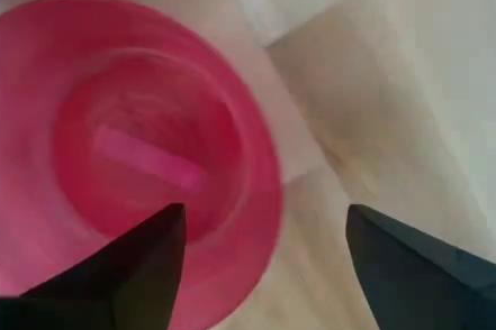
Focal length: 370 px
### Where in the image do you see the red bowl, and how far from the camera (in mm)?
(100, 150), 168 millimetres

